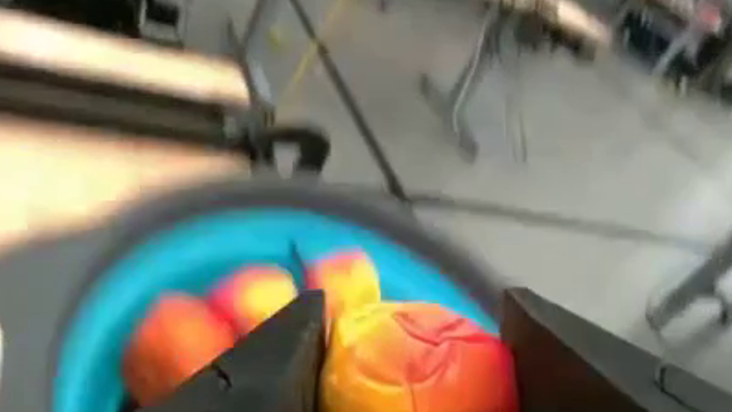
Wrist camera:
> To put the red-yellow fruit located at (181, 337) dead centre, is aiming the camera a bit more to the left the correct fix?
Yes.
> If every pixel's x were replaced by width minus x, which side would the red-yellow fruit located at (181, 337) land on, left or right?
Right.
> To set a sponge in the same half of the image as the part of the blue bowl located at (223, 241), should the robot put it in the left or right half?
Left.
